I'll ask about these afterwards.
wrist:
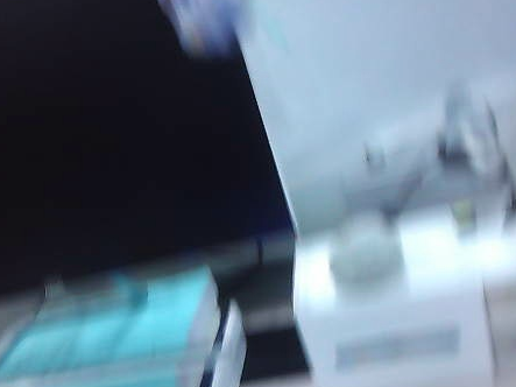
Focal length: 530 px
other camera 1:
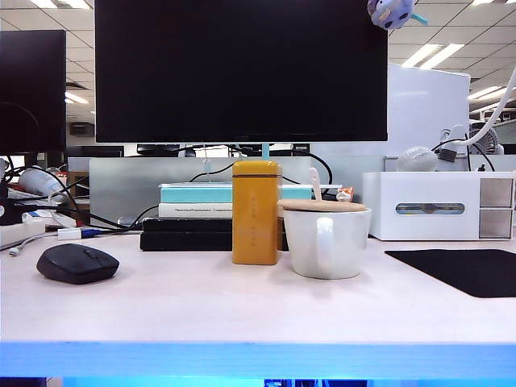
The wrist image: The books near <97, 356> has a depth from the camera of 58.0 centimetres.
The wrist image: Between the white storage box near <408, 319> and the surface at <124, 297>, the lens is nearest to the white storage box near <408, 319>.
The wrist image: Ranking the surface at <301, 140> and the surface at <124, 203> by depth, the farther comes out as the surface at <301, 140>.
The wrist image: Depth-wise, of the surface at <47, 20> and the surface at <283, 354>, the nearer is the surface at <47, 20>.
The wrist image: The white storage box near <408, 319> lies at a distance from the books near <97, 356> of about 33.4 centimetres.
